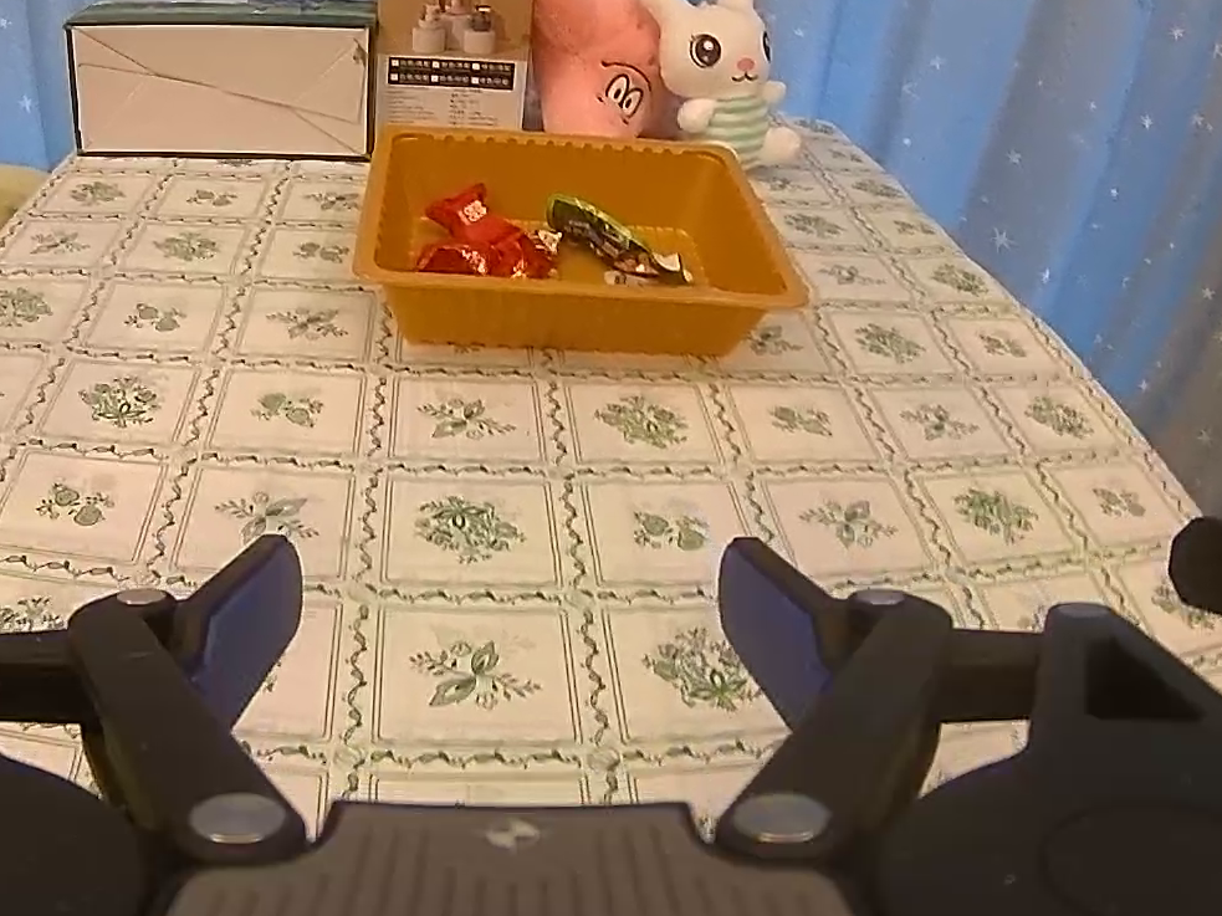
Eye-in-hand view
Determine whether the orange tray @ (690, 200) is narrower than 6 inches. no
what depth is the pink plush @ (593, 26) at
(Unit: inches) 31.5 inches
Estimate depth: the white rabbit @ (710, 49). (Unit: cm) 77.8 centimetres
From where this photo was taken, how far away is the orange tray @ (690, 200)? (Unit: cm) 71.5 centimetres
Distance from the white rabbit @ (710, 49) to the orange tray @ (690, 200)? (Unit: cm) 16.2 centimetres
